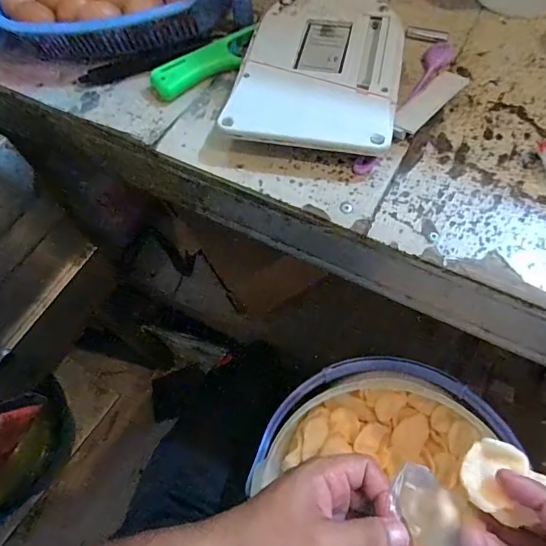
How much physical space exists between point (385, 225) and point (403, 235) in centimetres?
1.7

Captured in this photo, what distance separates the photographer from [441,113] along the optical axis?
391 millimetres

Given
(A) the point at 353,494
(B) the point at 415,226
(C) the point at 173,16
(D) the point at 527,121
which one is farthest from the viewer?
(C) the point at 173,16

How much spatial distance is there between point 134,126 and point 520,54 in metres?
0.392

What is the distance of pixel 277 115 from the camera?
36.6 cm

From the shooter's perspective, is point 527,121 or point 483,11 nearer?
point 527,121

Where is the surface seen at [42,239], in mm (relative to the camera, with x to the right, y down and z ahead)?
(-297, -43, 555)

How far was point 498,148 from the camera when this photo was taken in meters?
0.369

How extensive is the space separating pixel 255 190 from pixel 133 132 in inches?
5.57

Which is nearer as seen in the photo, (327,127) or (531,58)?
(327,127)

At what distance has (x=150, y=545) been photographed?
10.98 inches

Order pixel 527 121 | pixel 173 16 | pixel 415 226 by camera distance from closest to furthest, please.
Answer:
pixel 415 226, pixel 527 121, pixel 173 16

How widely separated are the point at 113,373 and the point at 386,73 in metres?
0.945

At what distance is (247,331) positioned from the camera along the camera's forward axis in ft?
2.804

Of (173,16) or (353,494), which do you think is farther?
(173,16)

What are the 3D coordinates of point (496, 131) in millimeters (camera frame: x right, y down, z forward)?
(203, -128, 380)

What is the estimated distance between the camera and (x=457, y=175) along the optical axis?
35.9 centimetres

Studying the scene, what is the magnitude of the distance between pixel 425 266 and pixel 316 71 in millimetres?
209

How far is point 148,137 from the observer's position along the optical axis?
406 millimetres

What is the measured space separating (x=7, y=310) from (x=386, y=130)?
50.6 centimetres

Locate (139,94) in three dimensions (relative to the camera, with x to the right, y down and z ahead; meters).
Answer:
(-0.136, -0.183, 0.437)

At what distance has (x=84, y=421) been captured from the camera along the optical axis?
103.9cm

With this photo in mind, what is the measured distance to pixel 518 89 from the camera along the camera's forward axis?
40.0 centimetres
